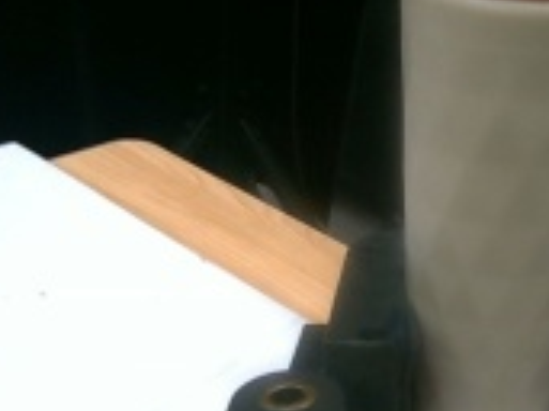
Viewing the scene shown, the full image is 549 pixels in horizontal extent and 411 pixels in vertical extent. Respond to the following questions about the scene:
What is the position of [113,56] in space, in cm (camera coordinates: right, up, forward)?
(-29.7, 28.5, 148.3)

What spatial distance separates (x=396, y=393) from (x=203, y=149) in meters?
1.50

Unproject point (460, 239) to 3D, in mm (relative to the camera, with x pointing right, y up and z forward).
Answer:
(20, -4, 73)

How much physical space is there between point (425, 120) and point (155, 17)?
4.987 feet

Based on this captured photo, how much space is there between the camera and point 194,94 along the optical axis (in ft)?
5.21

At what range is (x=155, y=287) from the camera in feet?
1.34

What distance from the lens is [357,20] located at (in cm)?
130.2

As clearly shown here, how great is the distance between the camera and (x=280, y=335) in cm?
37.5

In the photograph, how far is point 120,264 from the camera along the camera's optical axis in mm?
427

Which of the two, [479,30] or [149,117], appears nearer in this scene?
[479,30]

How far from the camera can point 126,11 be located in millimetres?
1465

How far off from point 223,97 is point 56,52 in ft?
0.98

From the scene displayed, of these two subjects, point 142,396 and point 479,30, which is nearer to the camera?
point 479,30

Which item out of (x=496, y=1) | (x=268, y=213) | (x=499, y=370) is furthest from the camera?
(x=268, y=213)

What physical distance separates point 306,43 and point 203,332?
1064mm

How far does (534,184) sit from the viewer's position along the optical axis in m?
0.07

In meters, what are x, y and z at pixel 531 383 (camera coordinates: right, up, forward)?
(0.031, -0.022, 0.080)

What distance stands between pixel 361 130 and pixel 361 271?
53.00 inches

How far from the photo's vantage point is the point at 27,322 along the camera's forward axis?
380 mm

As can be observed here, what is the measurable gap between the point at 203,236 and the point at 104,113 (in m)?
1.09

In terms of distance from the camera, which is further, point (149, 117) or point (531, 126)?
point (149, 117)

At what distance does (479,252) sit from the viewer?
0.07 meters

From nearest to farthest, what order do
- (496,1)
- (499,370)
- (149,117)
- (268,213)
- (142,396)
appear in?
(496,1), (499,370), (142,396), (268,213), (149,117)
